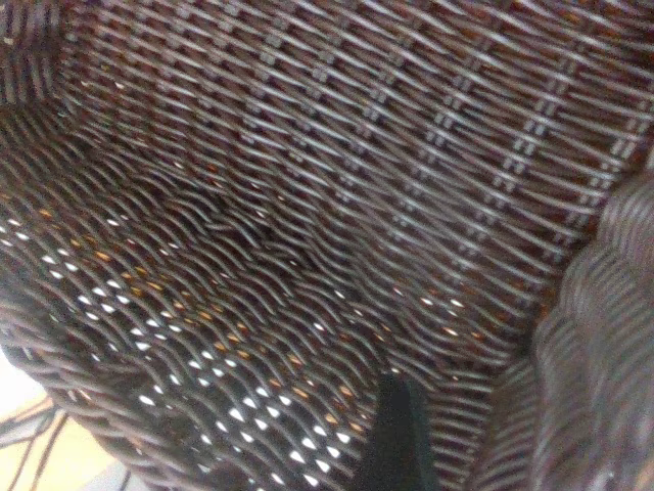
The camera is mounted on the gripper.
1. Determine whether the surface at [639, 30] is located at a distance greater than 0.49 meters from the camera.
no
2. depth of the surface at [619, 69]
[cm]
22.4 centimeters
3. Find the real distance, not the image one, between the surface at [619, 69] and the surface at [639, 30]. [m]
0.014 meters
